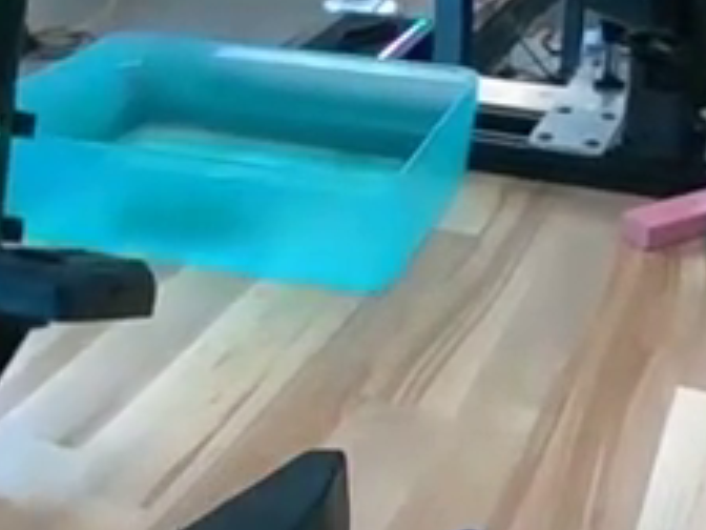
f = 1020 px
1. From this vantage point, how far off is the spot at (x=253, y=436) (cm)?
Approx. 43.0cm
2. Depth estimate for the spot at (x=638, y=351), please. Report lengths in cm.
Approx. 47.2cm
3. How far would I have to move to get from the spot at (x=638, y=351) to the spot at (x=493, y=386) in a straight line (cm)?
Approx. 7.6cm
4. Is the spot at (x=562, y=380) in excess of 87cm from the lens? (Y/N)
N
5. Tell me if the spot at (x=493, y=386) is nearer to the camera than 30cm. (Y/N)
N
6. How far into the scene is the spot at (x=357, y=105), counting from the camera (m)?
Approx. 0.680m
